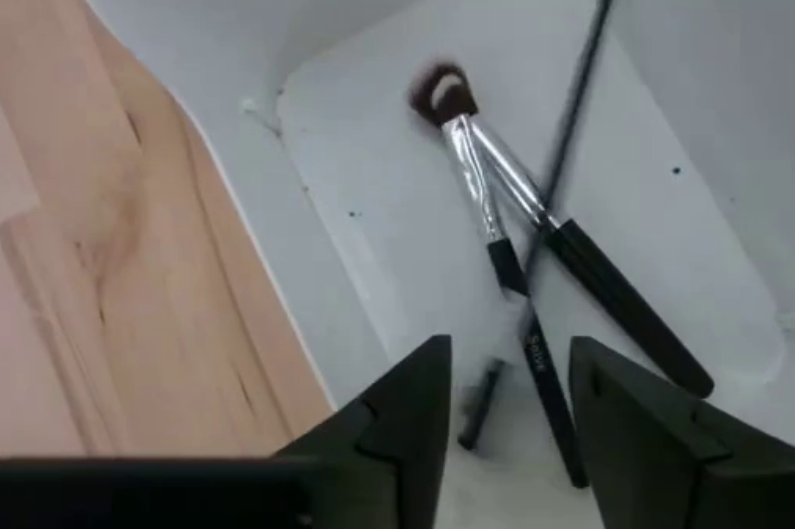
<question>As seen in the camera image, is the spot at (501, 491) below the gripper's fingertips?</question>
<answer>Yes.</answer>
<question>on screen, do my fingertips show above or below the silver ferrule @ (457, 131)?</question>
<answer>The fingertips appear below the silver ferrule @ (457, 131) in the shot.</answer>
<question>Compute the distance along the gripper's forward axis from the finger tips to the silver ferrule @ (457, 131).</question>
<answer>That'd be 83 mm.</answer>
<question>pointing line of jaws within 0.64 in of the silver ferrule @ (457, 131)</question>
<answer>No</answer>
